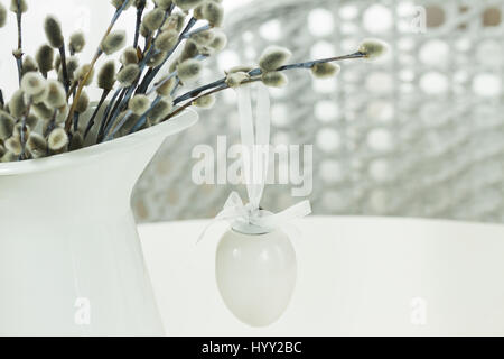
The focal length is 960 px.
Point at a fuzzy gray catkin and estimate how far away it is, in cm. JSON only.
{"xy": [54, 31], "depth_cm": 53.4}
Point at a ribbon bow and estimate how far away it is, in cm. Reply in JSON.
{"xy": [255, 172], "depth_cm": 65.8}
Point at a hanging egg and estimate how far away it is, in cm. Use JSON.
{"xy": [257, 275], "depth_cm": 64.4}
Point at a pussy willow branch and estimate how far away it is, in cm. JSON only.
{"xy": [261, 72], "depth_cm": 54.9}
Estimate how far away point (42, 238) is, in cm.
53.4
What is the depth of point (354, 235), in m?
0.833
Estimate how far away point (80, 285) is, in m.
0.540
